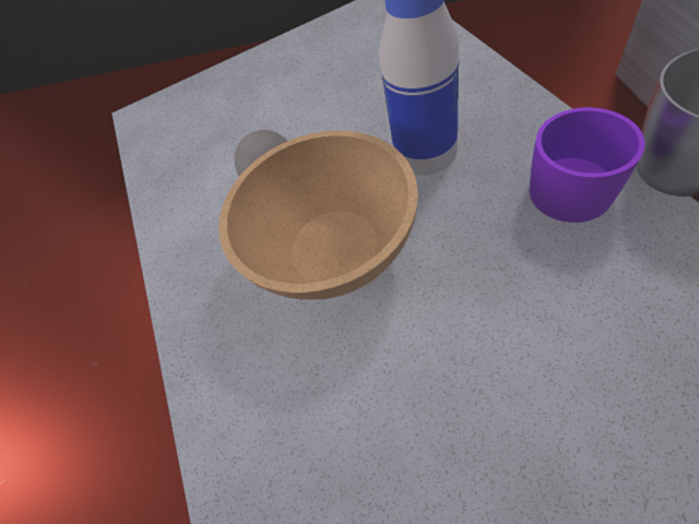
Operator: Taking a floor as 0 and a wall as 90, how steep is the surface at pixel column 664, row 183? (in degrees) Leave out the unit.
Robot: 76
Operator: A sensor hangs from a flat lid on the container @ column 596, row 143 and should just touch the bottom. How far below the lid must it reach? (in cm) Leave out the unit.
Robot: 3.5
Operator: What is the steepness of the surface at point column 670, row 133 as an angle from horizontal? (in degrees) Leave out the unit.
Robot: 86
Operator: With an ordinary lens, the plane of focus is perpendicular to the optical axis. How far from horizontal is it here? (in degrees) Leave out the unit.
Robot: 34
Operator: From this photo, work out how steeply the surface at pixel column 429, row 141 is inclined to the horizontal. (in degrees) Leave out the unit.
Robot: 90
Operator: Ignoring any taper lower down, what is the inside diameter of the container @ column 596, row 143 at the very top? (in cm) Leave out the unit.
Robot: 4.7
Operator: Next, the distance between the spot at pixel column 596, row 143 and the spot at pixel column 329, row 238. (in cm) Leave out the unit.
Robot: 16.9
